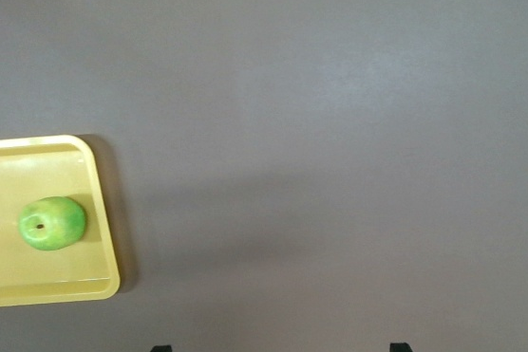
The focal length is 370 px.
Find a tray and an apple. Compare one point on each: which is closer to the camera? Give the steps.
Tray: pixel (96, 290), depth ≈ 59.0 cm
Apple: pixel (52, 224), depth ≈ 51.8 cm
Depths: 51.8 < 59.0
Closer: apple
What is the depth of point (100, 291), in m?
0.587
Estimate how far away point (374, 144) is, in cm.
55.5
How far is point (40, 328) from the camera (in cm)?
64.0
